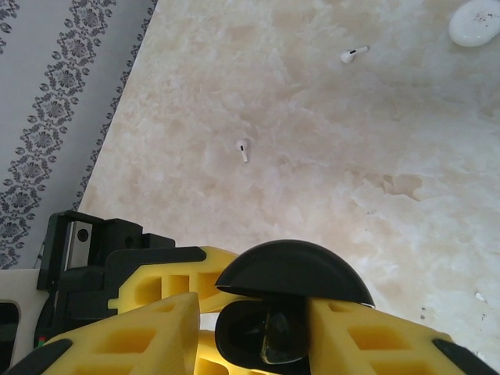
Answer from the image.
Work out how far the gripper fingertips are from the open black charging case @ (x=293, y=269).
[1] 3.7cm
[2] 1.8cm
2
